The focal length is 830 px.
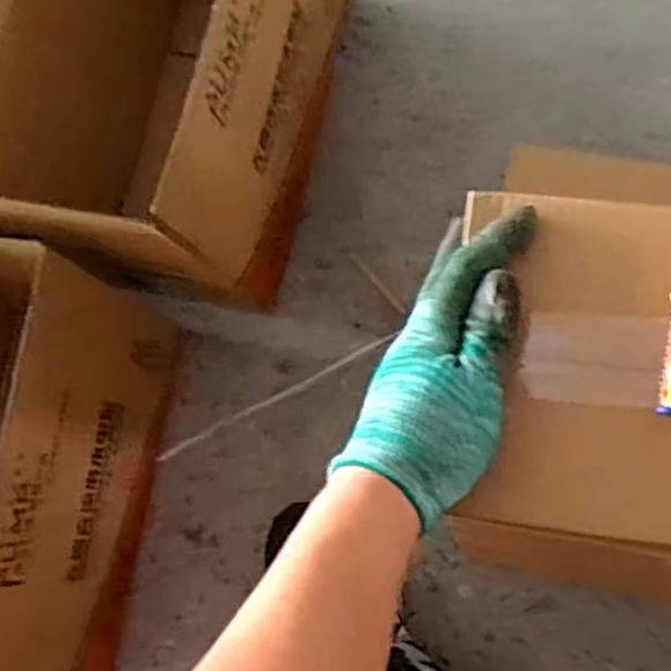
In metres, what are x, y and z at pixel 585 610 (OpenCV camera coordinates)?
(0.217, 0.239, 0.670)

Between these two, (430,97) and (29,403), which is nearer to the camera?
(29,403)

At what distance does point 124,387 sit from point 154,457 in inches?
3.42

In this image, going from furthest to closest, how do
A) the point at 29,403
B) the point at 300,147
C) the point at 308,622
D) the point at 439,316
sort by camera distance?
the point at 300,147, the point at 29,403, the point at 439,316, the point at 308,622

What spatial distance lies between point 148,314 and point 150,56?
10.28 inches

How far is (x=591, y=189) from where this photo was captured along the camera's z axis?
682 millimetres

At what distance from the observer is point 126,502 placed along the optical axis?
30.00 inches

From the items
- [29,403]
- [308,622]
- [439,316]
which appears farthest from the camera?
[29,403]

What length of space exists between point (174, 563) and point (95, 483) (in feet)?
0.341

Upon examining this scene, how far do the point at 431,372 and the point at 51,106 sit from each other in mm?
518

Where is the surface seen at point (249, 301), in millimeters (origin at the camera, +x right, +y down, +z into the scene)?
(-75, -26, 812)

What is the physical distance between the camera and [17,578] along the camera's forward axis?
621mm

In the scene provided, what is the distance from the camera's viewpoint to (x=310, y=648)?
30.3cm

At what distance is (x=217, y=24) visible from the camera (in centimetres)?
65.5

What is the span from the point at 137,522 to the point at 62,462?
13.8cm

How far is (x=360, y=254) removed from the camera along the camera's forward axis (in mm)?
794

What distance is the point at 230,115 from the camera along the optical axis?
68.0 cm

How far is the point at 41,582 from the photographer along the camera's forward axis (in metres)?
0.655

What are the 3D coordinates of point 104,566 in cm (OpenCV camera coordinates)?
(-19.6, 20.4, 73.8)

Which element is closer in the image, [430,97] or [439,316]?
[439,316]

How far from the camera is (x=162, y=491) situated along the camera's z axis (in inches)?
33.54

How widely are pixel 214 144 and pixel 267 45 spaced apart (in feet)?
0.355

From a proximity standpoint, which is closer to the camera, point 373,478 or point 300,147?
point 373,478
